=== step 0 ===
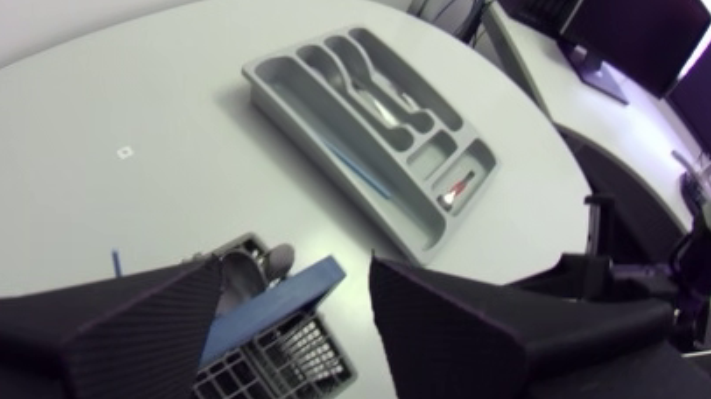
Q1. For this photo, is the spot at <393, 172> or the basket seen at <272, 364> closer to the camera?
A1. The basket seen at <272, 364>.

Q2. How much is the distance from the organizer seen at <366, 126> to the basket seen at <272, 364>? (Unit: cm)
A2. Approx. 35.6 cm.

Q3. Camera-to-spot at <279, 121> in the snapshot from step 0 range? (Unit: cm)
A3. Approx. 52.8 cm.

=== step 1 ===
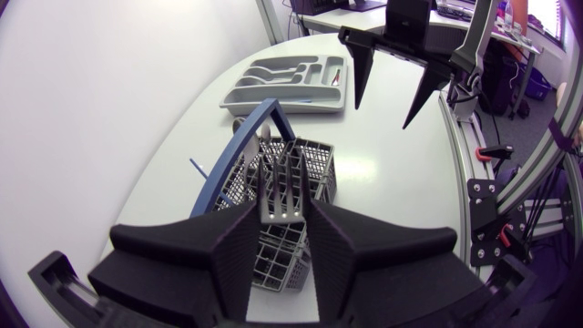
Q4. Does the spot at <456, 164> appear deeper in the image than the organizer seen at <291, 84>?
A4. No.

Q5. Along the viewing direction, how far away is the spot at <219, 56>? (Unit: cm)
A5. Approx. 92.7 cm.

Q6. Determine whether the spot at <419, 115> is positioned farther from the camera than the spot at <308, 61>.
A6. No.

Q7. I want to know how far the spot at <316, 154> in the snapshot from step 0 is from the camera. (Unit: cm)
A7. Approx. 51.4 cm.

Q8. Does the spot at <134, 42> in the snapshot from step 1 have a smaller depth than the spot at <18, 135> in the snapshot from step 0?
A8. No.

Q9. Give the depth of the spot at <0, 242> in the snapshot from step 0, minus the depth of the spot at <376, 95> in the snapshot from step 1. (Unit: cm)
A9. -21.5 cm.

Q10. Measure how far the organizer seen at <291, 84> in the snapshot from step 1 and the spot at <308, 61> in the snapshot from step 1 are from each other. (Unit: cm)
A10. Approx. 18.2 cm.

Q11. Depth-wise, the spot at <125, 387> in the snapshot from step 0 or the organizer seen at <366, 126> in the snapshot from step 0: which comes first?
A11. The spot at <125, 387> in the snapshot from step 0.

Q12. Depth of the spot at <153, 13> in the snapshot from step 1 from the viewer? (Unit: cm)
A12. Approx. 54.0 cm.

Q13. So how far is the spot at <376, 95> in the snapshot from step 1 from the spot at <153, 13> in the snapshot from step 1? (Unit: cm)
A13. Approx. 83.5 cm.

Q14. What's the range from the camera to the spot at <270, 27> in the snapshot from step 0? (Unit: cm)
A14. Approx. 66.6 cm.

